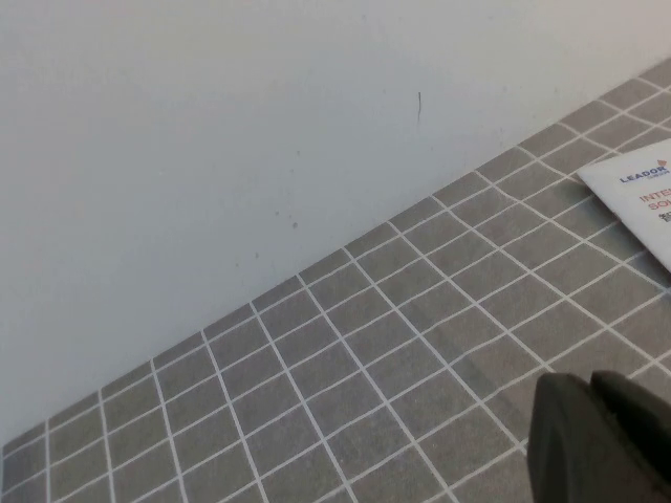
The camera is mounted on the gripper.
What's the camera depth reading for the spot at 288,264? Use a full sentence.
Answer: The camera is separated from the spot at 288,264 by 614 millimeters.
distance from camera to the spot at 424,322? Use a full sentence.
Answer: The distance between the lens and the spot at 424,322 is 512 millimeters.
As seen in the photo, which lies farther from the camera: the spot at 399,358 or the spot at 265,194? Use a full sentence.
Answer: Between the spot at 399,358 and the spot at 265,194, the greater distance from the camera belongs to the spot at 265,194.
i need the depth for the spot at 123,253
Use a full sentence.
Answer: The spot at 123,253 has a depth from the camera of 529 millimeters.
